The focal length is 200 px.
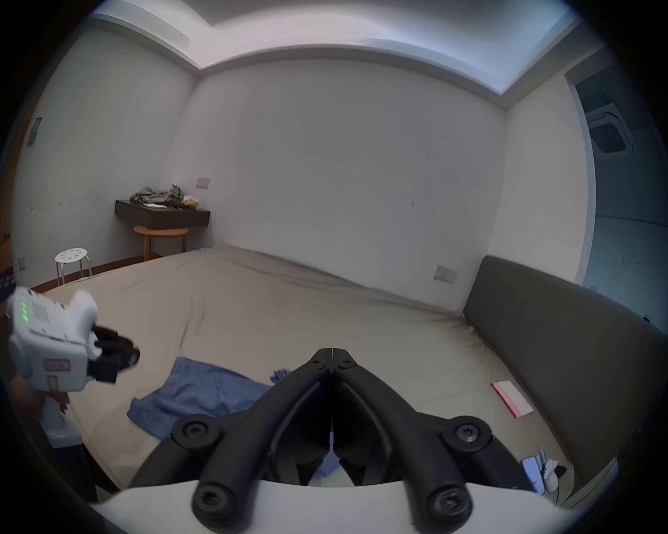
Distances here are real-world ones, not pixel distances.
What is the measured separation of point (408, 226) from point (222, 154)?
1.678 metres

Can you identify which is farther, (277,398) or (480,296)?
(480,296)

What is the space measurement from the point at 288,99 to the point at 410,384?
1.990 metres

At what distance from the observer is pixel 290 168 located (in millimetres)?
1338

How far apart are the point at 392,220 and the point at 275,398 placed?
1.365 meters

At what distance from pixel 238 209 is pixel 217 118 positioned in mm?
1021

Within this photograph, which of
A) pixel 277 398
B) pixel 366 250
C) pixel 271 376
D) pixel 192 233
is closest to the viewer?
pixel 277 398

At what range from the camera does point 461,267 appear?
1276mm

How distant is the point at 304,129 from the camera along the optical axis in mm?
1257

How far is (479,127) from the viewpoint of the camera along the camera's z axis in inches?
40.18

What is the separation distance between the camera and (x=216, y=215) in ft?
4.955

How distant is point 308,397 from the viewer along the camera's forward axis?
0.231ft

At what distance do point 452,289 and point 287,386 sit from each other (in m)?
1.553

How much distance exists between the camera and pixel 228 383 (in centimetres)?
38.0

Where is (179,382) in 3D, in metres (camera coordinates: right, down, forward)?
(-0.362, 0.271, 0.316)

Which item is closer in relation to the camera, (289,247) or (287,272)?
(287,272)

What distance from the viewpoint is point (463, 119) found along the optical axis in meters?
1.034

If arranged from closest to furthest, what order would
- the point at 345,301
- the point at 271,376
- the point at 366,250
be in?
the point at 271,376
the point at 345,301
the point at 366,250

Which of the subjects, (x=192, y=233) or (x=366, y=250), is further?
(x=192, y=233)

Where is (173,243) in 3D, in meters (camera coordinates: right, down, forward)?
(-1.619, -0.240, 1.554)

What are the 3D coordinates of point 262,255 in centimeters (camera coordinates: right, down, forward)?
(-54.8, -9.2, 144.7)

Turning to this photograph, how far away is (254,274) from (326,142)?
105.5 cm

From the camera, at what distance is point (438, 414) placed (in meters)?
0.412
